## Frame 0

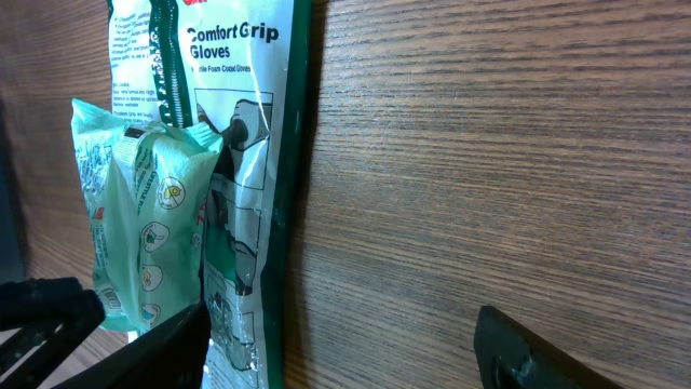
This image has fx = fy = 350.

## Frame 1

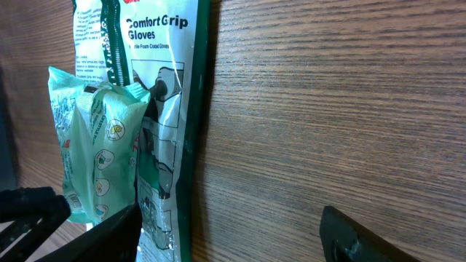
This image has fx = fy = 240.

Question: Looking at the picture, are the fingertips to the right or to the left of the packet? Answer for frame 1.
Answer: right

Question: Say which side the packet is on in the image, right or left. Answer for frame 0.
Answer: left

